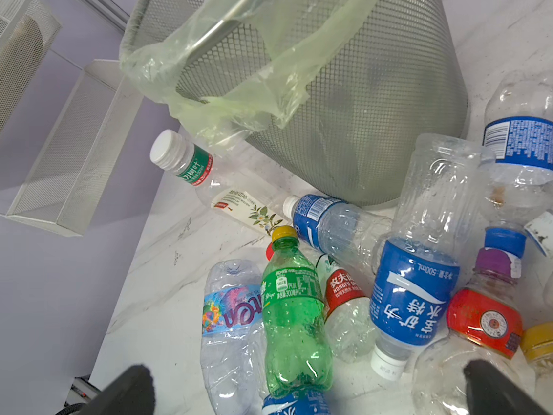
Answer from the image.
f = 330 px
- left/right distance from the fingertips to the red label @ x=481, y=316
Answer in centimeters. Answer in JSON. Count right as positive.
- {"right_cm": 13.6}
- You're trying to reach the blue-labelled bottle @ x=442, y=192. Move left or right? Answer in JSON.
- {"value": "right"}
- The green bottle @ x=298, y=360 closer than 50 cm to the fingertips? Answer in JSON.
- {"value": true}
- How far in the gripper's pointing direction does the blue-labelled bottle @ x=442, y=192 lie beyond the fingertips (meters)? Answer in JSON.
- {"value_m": 0.179}
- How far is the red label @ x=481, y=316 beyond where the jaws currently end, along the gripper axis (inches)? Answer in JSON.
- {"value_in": 4.7}
